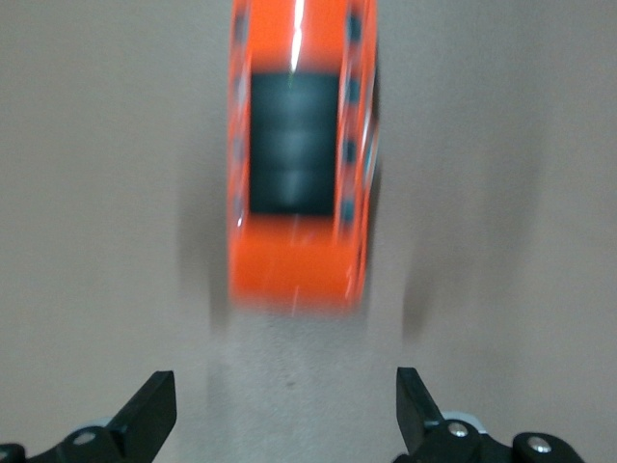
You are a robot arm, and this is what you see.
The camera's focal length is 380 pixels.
Q1. What distance separates the small orange toy bus from the camera?
Options: 12 centimeters | 7 centimeters
A1. 12 centimeters

Q2. Operator question: how far should I jog the arm left/right and up/down to center on the small orange toy bus?
Options: 1 centimeter to the right, 10 centimeters down | 1 centimeter to the right, 10 centimeters up
A2. 1 centimeter to the right, 10 centimeters up

